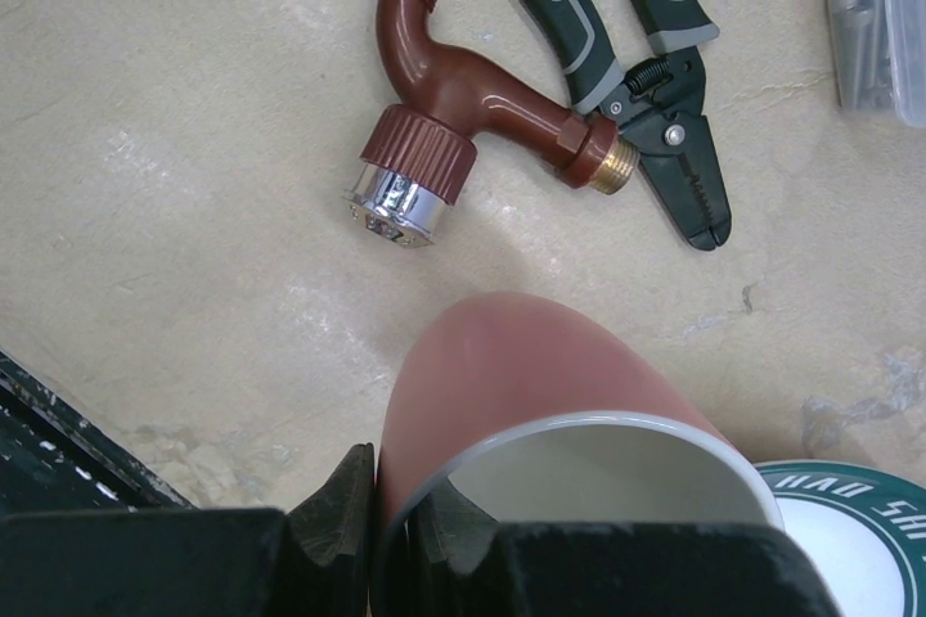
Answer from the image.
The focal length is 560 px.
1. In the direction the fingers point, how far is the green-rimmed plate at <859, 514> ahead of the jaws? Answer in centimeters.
Approx. 2.7 centimeters
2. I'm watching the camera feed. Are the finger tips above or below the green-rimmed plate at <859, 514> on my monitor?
Above
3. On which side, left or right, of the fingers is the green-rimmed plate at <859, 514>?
Right
